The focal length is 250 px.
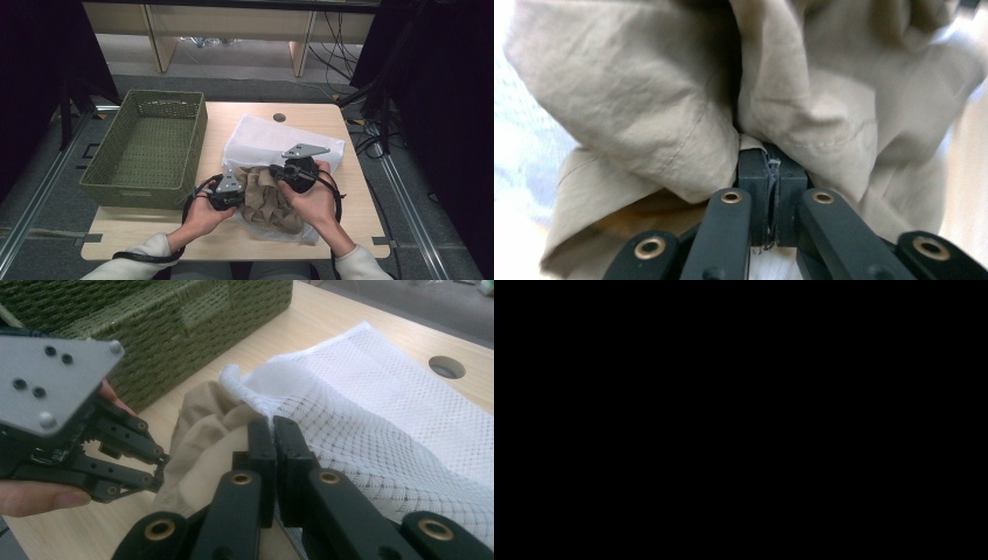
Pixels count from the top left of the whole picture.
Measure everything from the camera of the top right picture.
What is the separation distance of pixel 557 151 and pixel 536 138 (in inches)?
0.98

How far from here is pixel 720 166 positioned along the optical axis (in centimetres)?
8.3

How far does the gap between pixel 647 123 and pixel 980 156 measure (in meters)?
0.234

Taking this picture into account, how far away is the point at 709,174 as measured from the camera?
8.2 cm

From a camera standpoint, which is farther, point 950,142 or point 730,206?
point 950,142

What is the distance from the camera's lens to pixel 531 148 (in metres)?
0.190

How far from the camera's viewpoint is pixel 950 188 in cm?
17.2

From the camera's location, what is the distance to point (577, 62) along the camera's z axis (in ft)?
0.228

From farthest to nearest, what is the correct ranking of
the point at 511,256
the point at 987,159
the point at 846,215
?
the point at 987,159 → the point at 511,256 → the point at 846,215

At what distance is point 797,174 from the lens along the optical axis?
0.265 feet

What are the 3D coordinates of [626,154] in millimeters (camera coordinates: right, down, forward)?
(-36, 4, 78)

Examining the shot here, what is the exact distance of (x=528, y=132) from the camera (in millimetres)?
198

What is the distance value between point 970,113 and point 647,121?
0.855 ft

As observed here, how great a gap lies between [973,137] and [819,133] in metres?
0.195

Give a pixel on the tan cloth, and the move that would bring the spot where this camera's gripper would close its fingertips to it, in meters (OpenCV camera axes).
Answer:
[651, 111], offset (-0.037, -0.016, -0.037)

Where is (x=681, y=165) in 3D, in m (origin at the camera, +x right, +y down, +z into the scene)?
(-0.019, 0.008, 0.080)

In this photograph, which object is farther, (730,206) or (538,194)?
(538,194)

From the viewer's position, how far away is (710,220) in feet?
0.206
